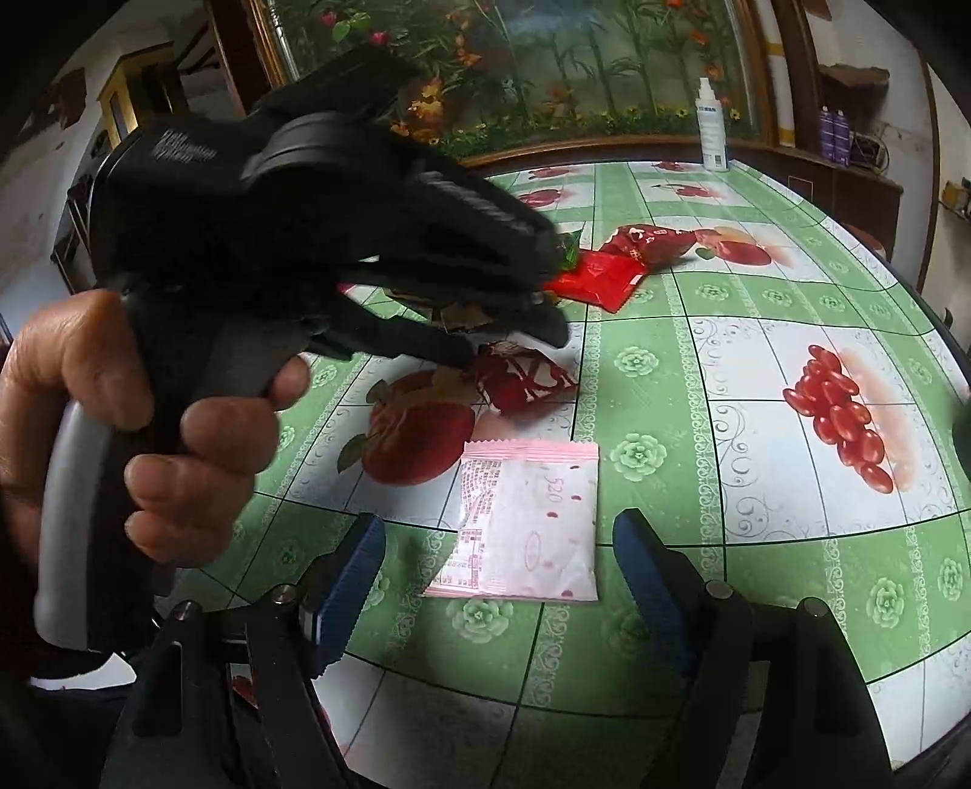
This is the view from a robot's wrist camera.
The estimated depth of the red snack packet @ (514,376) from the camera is 16cm.
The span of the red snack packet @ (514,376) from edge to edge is 3cm.
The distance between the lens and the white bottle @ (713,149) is 41cm.
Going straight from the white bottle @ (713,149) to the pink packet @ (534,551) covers 66cm.
